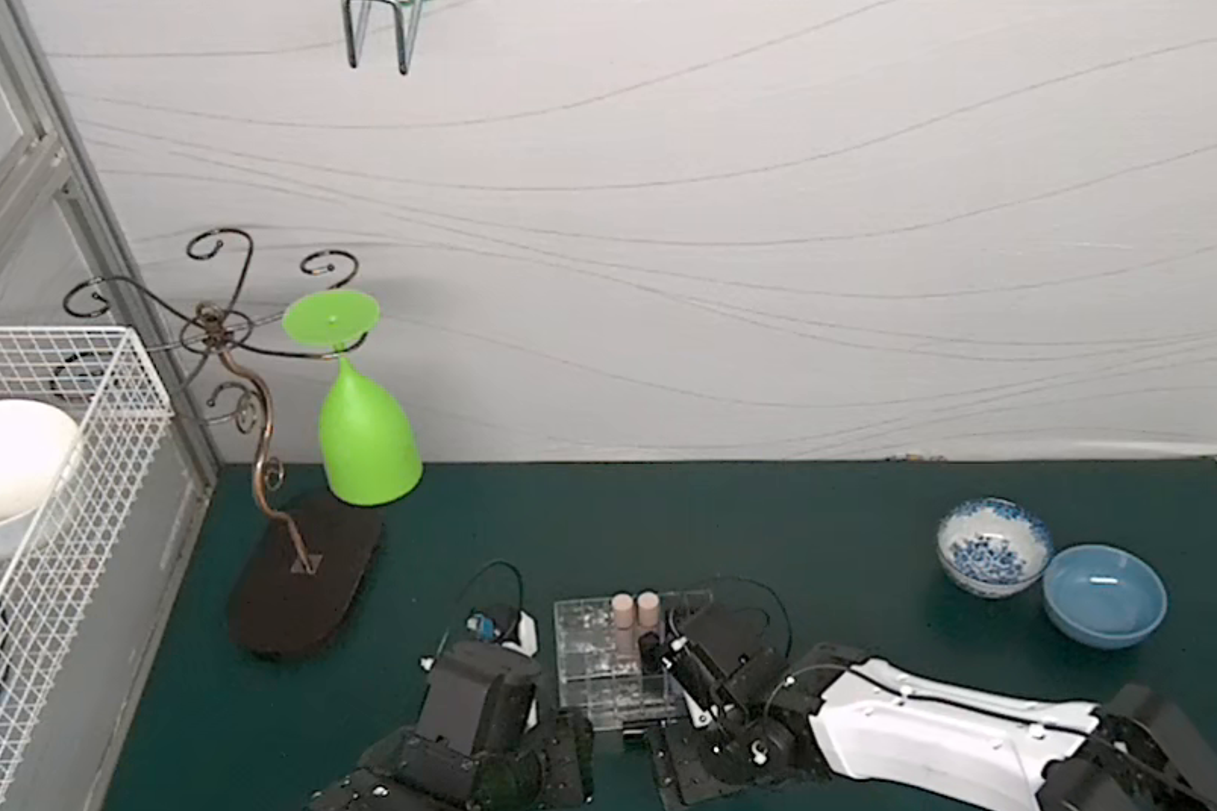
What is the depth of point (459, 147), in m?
0.991
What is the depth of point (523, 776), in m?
0.728
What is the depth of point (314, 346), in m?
0.873
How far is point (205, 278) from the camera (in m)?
0.939
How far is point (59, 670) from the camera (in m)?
0.678
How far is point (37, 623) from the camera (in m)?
0.656
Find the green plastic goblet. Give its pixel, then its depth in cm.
(372, 457), 93.8 cm
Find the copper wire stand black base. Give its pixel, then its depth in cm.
(302, 579), 111.4 cm
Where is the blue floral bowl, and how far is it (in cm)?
(991, 547), 114.6 cm
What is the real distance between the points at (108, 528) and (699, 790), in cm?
46.0
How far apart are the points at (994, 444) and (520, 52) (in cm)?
65.9
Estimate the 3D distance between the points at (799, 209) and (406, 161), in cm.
36.0
